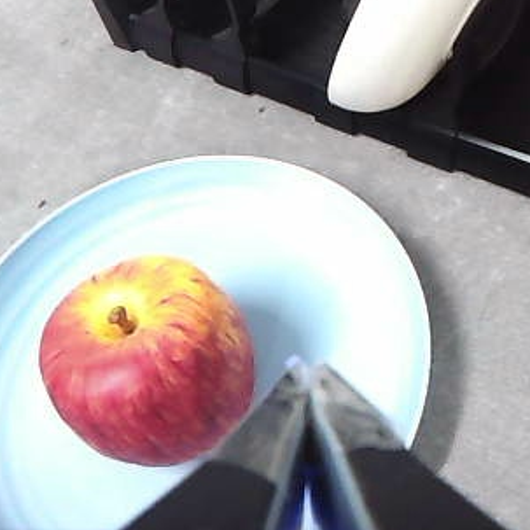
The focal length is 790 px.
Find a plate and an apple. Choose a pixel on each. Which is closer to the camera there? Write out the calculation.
Plate: at (313, 273), depth ~ 33.8 cm
Apple: at (147, 359), depth ~ 24.7 cm
Compare the depths: 24.7 < 33.8
Answer: apple
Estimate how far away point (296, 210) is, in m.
0.349
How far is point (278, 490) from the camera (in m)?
0.094
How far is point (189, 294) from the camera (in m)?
0.264
